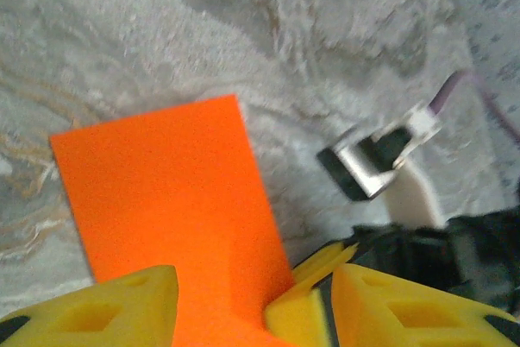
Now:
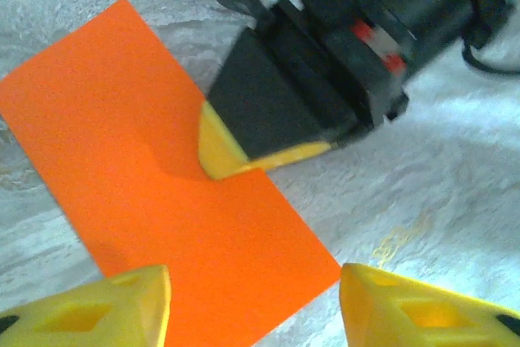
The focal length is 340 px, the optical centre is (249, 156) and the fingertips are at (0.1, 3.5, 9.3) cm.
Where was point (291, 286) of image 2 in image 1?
out of view
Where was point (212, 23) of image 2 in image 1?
[290, 121]
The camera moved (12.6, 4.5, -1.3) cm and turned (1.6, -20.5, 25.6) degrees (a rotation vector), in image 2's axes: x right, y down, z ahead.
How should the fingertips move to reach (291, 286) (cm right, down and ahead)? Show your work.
Match in image 1: out of view, so can't triangulate
Depth ≈ 16.7 cm
Right of the camera = (x - centre x) · depth / focal length = (291 - 249) · 16.7 / 340 = 2.1 cm
Down from the camera = (y - centre y) · depth / focal length = (286 - 156) · 16.7 / 340 = 6.4 cm
From the fingertips = (right, down, depth) - fingertips = (2.1, 6.4, 16.7) - (0.1, 3.5, 9.3) = (2.0, 2.9, 7.4) cm
Between the fingers? no
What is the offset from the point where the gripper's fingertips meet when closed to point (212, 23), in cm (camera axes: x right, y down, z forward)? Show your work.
Match in image 1: (290, 121)
Lens distortion: small
Without the rotation = (290, 121) rotated by (-1.6, 20.5, -25.6) degrees = (400, 83)
Parallax in x = 400 - 212 = 188 px
Pixels from centre = 400 - 249 = 151 px
Depth = (focal length · move right - pixels from centre · move ahead) / parallax = (340 · 12.6 - 151 · (-1.3)) / 188 = (4284 - (-196.3)) / 188 = 4480.3 / 188 = 23.8 cm
Right of the camera = (x - centre x) · depth / focal length = (212 - 249) · 23.8 / 340 = -2.6 cm
Down from the camera = (y - centre y) · depth / focal length = (23 - 156) · 23.8 / 340 = -9.3 cm
From the fingertips = (right, down, depth) - fingertips = (-2.6, -9.3, 23.8) - (0.1, 3.5, 9.3) = (-2.7, -12.8, 14.5) cm
Between the fingers? no
